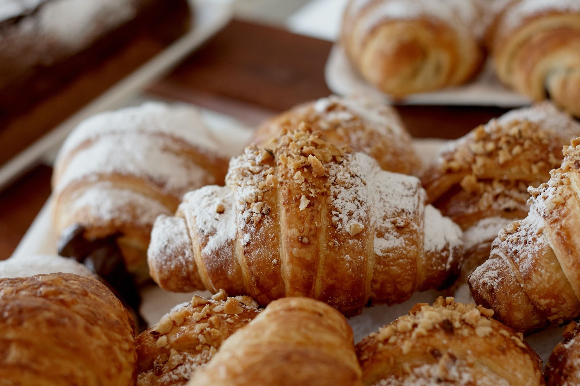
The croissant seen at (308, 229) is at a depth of 343 mm.
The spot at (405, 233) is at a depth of 360 mm.
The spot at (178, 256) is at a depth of 369 mm.
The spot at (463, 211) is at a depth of 393 mm.
